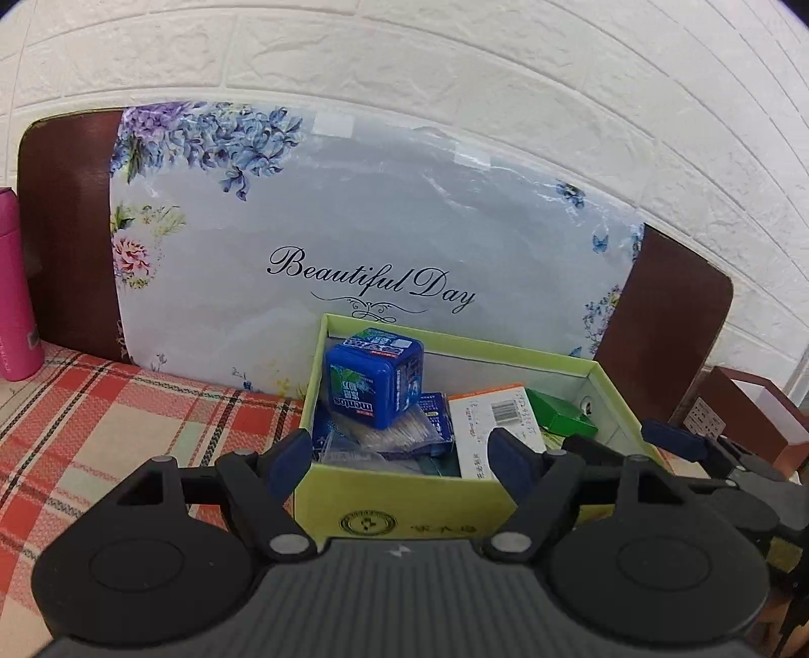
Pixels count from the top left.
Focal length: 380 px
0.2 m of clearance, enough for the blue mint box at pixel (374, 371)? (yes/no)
yes
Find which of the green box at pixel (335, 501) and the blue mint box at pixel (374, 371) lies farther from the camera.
the blue mint box
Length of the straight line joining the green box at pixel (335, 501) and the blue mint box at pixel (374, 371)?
approximately 90 mm
